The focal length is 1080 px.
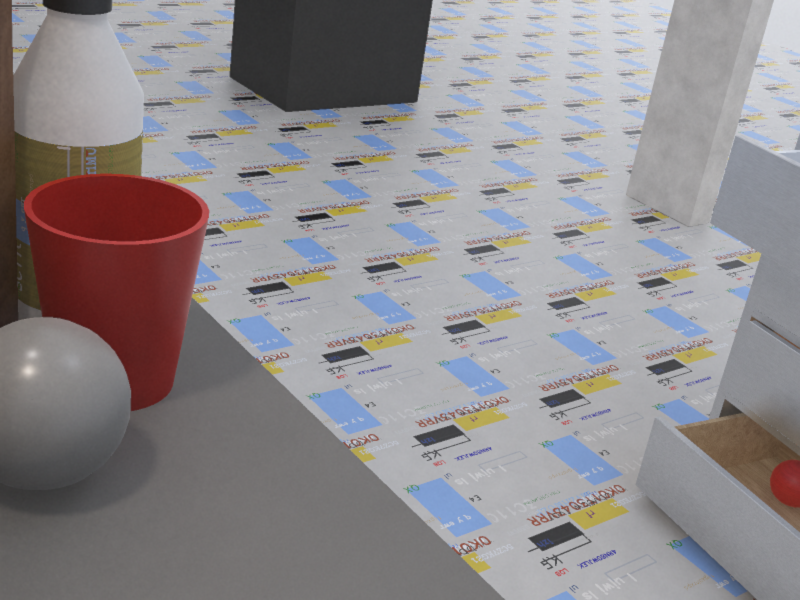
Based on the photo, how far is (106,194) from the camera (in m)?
0.495

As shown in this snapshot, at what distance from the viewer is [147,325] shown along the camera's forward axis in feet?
1.506

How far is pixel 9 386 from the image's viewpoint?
0.388 m

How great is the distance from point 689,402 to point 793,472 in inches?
13.00

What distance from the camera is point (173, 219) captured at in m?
0.496

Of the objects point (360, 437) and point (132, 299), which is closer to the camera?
point (132, 299)

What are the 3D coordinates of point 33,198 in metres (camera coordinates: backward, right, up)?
(-0.459, -0.156, 0.043)

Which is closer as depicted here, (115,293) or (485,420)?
(115,293)

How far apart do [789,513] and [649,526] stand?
226 millimetres

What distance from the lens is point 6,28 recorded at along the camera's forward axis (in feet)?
1.474

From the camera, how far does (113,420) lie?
1.338 ft

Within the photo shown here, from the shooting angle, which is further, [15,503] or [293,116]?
[293,116]

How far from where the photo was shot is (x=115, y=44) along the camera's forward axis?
49.0 cm

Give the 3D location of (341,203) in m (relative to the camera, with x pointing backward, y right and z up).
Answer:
(-2.542, -0.138, 0.227)

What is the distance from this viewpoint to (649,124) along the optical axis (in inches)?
108.96

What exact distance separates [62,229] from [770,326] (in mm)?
1285

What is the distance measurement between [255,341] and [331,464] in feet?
4.784

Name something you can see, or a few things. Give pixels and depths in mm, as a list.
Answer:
- ball (58,403): 390 mm
